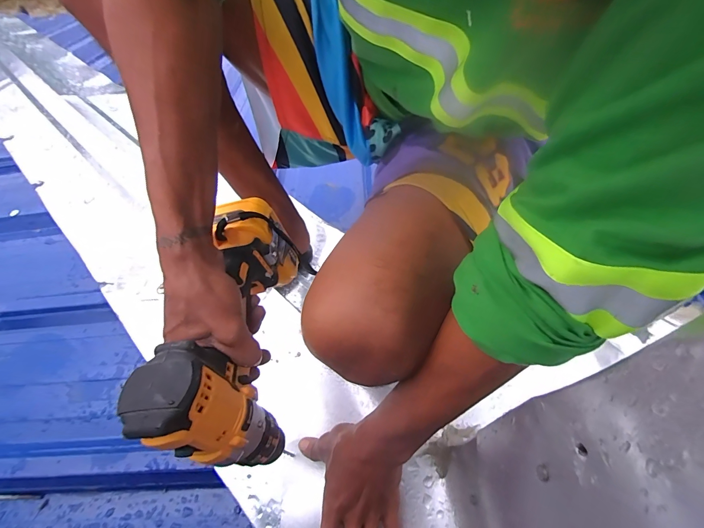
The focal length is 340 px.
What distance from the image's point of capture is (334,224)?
0.686m

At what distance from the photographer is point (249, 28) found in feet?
1.155

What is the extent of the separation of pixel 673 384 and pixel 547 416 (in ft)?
0.289

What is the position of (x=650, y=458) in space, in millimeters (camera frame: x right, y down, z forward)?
(105, 69, 118)

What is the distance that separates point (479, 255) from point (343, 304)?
9.4 cm

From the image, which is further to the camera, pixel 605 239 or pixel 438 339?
pixel 438 339

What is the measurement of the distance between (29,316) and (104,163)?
39.5cm

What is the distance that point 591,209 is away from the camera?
14.4 cm

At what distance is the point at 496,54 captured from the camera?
215 mm

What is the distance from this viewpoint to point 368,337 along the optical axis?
0.733ft

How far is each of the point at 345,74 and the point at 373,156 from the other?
9.5 centimetres

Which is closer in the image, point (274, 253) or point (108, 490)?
point (274, 253)

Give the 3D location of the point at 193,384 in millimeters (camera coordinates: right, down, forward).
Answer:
(-101, 77, 214)

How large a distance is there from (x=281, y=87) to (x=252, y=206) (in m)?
0.168

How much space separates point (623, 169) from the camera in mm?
131

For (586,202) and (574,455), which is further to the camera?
(574,455)

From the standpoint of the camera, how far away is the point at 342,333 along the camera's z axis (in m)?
0.226

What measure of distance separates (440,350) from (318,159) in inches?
15.53

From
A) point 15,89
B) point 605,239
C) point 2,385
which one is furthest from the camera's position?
point 15,89

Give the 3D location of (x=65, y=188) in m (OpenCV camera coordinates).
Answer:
(-0.670, -0.177, 0.783)

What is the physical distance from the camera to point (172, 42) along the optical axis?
231mm

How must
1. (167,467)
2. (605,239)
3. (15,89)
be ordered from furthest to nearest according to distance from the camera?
1. (15,89)
2. (167,467)
3. (605,239)

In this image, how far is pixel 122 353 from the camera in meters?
0.528
